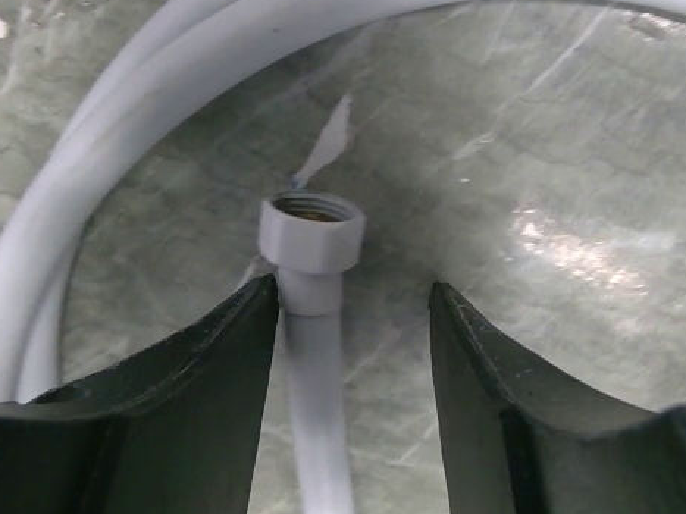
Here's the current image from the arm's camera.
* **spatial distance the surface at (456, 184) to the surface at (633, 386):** 7.6 cm
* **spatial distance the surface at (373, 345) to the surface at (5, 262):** 9.4 cm
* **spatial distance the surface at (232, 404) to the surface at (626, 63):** 11.2 cm
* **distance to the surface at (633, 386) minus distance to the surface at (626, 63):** 2.9 cm
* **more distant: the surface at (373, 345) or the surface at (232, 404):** The surface at (373, 345)
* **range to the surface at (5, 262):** 14.1 cm
